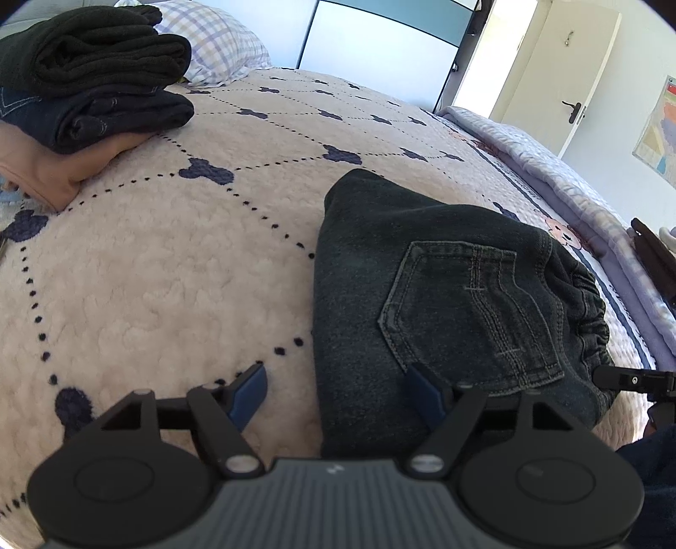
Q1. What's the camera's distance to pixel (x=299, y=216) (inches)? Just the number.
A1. 10.9

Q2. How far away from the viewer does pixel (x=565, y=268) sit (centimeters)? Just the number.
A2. 21.8

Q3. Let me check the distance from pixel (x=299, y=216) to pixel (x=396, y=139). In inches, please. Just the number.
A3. 18.8

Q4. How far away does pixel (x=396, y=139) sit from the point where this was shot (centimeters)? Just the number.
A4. 62.9

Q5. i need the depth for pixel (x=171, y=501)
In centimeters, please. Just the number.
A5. 4.6

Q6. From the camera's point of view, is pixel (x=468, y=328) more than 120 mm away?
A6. Yes.

